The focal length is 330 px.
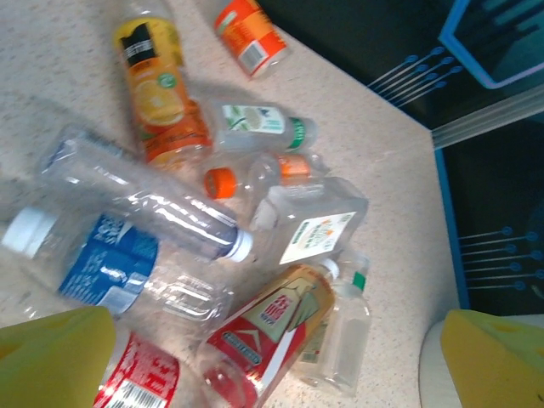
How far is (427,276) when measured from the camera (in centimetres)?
60.2

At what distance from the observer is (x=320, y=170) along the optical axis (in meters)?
0.387

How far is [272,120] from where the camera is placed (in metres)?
0.356

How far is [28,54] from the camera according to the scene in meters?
0.275

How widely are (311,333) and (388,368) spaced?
23.1 centimetres

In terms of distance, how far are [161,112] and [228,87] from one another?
15.0cm

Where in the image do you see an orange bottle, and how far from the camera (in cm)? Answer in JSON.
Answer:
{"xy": [161, 93], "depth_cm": 28.1}

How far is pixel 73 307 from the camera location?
9.13 inches

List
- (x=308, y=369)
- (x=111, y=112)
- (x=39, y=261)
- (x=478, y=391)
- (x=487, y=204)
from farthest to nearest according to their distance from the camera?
(x=487, y=204) → (x=308, y=369) → (x=111, y=112) → (x=39, y=261) → (x=478, y=391)

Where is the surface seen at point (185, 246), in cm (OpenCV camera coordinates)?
(-7.1, 3.6, 27.4)

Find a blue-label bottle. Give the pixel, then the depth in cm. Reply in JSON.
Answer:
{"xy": [107, 263], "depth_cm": 21.6}

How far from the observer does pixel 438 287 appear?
616 millimetres

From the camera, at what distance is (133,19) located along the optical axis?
0.286 metres

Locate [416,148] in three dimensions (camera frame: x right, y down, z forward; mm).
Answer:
(313, -119, 712)

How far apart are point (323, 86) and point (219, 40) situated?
19.6cm

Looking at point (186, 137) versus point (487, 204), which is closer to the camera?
point (186, 137)

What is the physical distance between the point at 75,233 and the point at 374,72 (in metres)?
0.583

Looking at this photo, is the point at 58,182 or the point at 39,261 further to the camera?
the point at 58,182

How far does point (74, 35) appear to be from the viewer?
30.3cm
